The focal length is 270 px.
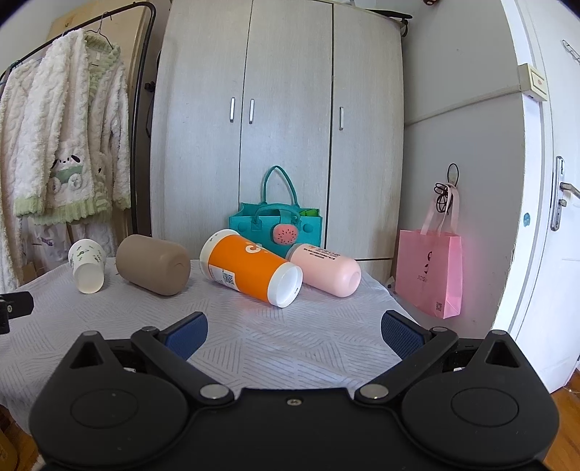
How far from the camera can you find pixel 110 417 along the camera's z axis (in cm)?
4.1

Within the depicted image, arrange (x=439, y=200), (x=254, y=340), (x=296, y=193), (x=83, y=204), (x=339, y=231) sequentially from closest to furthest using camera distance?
(x=254, y=340) < (x=83, y=204) < (x=439, y=200) < (x=296, y=193) < (x=339, y=231)

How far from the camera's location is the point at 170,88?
0.82 m

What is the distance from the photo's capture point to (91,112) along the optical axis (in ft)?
1.99

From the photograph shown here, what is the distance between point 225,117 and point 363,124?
56.0 centimetres

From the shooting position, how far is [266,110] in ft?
3.03

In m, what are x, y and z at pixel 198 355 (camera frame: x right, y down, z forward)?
(-0.092, 0.101, 0.241)

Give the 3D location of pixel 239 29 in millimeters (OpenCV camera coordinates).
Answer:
(-212, -899, 795)

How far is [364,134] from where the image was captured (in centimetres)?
102.5

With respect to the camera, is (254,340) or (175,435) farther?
(254,340)

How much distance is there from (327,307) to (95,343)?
0.32 meters

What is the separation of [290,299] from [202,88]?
908 mm

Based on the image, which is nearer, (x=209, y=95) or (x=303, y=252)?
(x=303, y=252)

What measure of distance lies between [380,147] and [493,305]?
78.0 centimetres

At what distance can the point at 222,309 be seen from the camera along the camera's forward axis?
0.33m

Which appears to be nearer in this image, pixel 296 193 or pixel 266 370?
pixel 266 370

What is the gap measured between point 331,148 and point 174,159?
23.98 inches

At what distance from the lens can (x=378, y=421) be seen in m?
0.05

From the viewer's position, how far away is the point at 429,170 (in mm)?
943

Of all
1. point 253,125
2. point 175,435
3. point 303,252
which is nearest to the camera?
point 175,435

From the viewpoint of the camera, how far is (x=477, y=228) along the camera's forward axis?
2.225 ft

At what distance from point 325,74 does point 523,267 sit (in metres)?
0.99

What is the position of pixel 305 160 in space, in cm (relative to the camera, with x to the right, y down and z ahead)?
(5.0, -36.0, 100.8)
